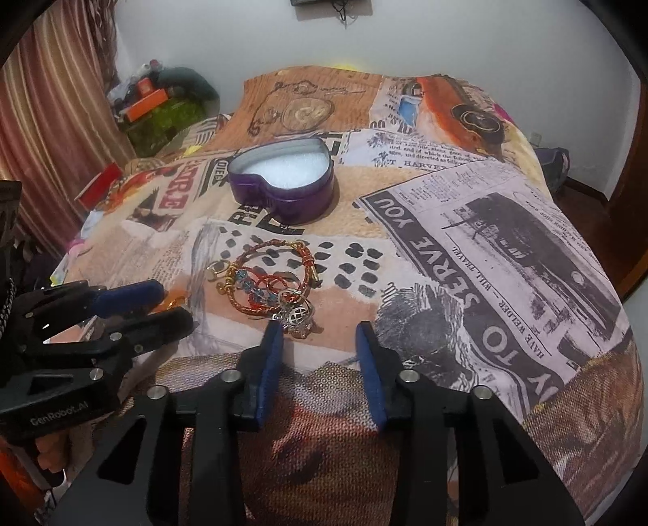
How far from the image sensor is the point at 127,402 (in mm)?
95

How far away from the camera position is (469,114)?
0.45 m

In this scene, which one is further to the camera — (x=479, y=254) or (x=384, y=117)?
(x=384, y=117)

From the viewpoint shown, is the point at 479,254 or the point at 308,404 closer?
the point at 308,404

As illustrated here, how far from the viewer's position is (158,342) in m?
0.11

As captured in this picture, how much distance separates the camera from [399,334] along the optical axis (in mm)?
126

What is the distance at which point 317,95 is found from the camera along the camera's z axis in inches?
20.79

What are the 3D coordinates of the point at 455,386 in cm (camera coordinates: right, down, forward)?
(5.9, 5.0, 8.5)

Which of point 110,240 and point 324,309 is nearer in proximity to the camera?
point 324,309

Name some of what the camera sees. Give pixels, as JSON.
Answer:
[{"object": "curtain", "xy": [48, 141]}]

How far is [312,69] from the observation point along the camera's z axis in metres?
0.59

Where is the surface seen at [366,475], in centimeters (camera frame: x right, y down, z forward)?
(1.8, 7.5, 6.6)

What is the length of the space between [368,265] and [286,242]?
65 millimetres

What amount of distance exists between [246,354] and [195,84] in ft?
5.94

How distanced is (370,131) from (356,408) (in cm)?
30.6

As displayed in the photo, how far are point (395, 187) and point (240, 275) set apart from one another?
156 millimetres

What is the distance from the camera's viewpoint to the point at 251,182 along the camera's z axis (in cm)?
20.1

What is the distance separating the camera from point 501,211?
0.17m
